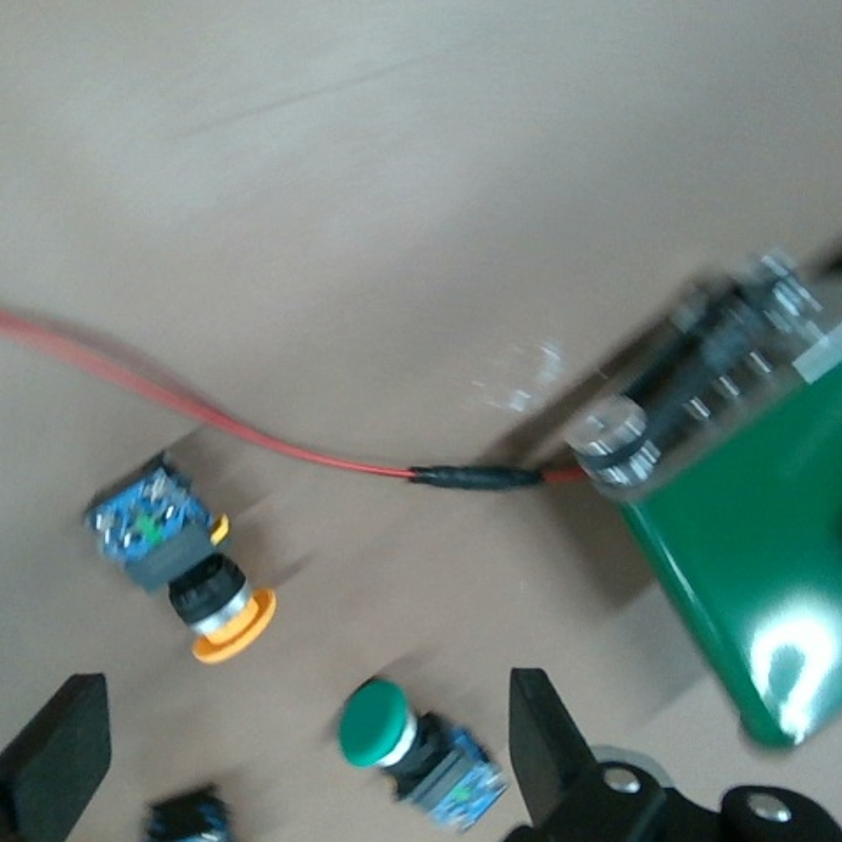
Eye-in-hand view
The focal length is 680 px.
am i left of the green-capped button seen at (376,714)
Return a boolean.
true
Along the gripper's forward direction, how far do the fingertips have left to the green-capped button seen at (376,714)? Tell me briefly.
About 5.1 inches.
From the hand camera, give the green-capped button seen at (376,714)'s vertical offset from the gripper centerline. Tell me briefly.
Roughly 3.0 inches down.
